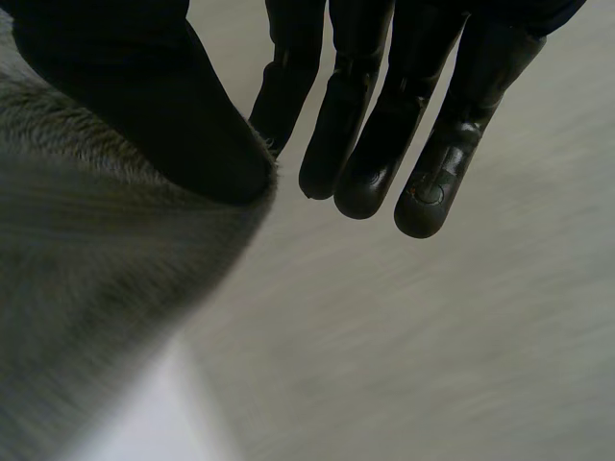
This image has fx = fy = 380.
(1) Depth estimate for the spot at pixel (533, 61), please. I need it in m. Return JSON.
Solution: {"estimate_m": 0.532}
(2) The spot at pixel (286, 327) and the spot at pixel (614, 327): distance? I need it in m. Return JSON.
Solution: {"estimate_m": 0.435}
(3) what is distance of the spot at pixel (493, 213) to the camera
I need it in m. Return JSON.
Solution: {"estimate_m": 0.523}
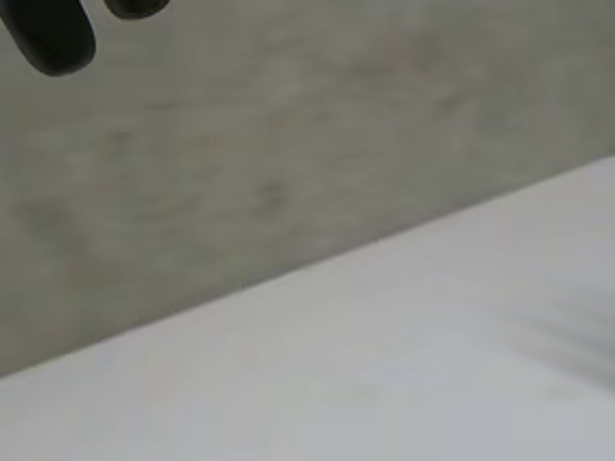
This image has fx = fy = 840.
(4) Depth estimate for the spot at pixel (317, 112), please. I need it in m. Return JSON.
Solution: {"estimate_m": 0.742}
(5) The spot at pixel (218, 338) and the spot at pixel (7, 144): distance? I need it in m. Return JSON.
Solution: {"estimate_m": 0.209}
(6) what is distance of the spot at pixel (7, 144) to the camera
I need it in m. Return JSON.
Solution: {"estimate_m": 0.630}
